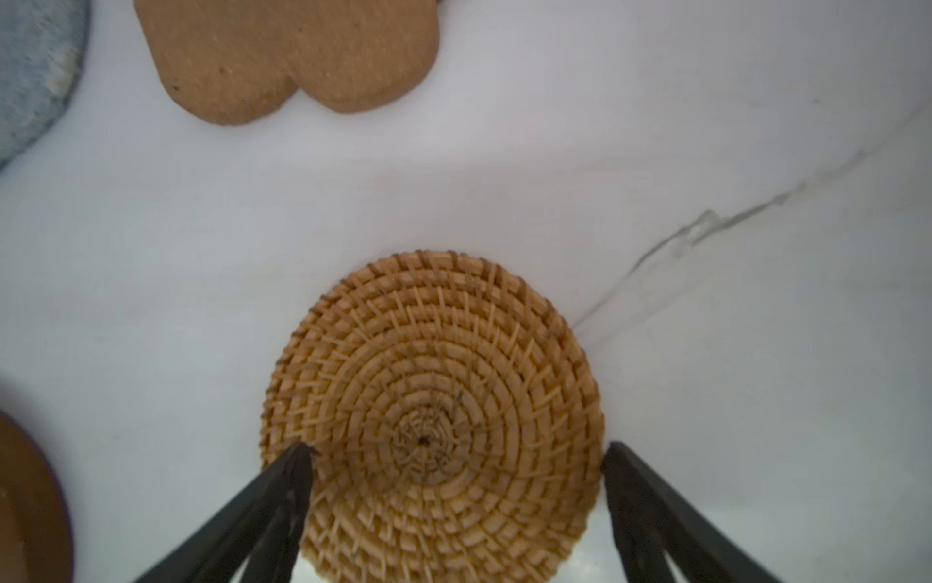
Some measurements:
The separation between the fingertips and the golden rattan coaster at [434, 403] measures 0.02 metres.
